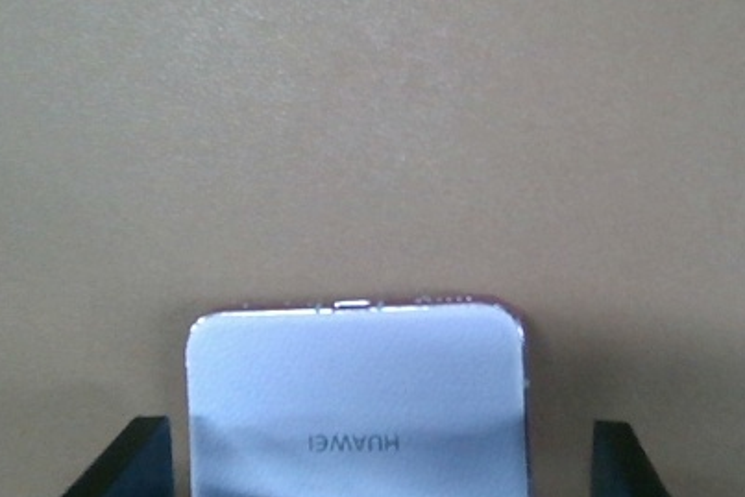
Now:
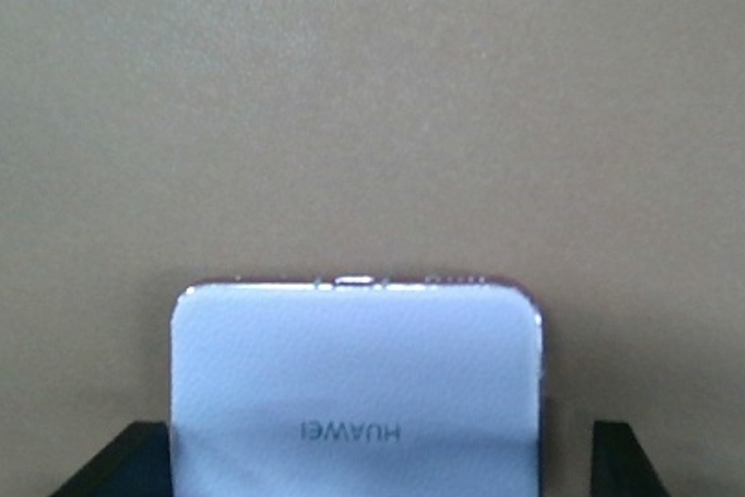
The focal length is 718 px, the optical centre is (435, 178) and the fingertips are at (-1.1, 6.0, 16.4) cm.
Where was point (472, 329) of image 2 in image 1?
[461, 345]
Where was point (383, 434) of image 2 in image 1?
[383, 444]
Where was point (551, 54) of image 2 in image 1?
[512, 79]
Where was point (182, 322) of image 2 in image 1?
[195, 349]
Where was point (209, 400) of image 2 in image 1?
[224, 418]
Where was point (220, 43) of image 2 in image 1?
[208, 97]
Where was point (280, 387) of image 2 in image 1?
[287, 404]
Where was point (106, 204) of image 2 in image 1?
[116, 253]
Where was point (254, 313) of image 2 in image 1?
[261, 338]
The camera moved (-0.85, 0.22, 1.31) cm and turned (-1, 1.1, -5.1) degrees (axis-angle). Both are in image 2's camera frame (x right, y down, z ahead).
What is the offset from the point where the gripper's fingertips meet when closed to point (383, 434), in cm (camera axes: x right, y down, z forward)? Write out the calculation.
Match in image 1: (383, 444)
Lens distortion: small
Corrected for the turn = (383, 444) rotated by (1, -1.1, 5.1) degrees = (347, 424)
Parallax in x = 347 - 383 = -36 px
Pixels from centre = 347 - 435 = -88 px
Depth = (focal length * move right - pixels from centre * move ahead) / parallax = (718 * (-0.85) - (-88) * 1.31) / (-36) = (-610.3 - (-115.28)) / (-36) = -495.02 / (-36) = 13.8 cm
Right of the camera = (x - centre x) * depth / focal length = (383 - 435) * 13.8 / 718 = -1.0 cm
Down from the camera = (y - centre y) * depth / focal length = (434 - 178) * 13.8 / 718 = 4.9 cm
From the fingertips = (right, down, depth) - fingertips = (-1.0, 4.9, 13.8) - (-1.1, 6.0, 16.4) = (0.1, -1.1, -2.6) cm
Between the fingers? maybe
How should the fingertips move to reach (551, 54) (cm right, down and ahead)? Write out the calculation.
Match in image 1: (512, 79)
Lens distortion: small
Corrected for the turn = (512, 79) rotated by (1, -1.1, 5.1) degrees = (507, 73)
Parallax in x = 507 - 551 = -44 px
Pixels from centre = 507 - 435 = 72 px
Depth = (focal length * move right - pixels from centre * move ahead) / parallax = (718 * (-0.85) - 72 * 1.31) / (-44) = (-610.3 - 94.32) / (-44) = -704.62 / (-44) = 16.0 cm
Right of the camera = (x - centre x) * depth / focal length = (551 - 435) * 16.0 / 718 = 2.6 cm
Down from the camera = (y - centre y) * depth / focal length = (54 - 178) * 16.0 / 718 = -2.8 cm
From the fingertips = (right, down, depth) - fingertips = (2.6, -2.8, 16.0) - (-1.1, 6.0, 16.4) = (3.7, -8.8, -0.4) cm
Between the fingers? no
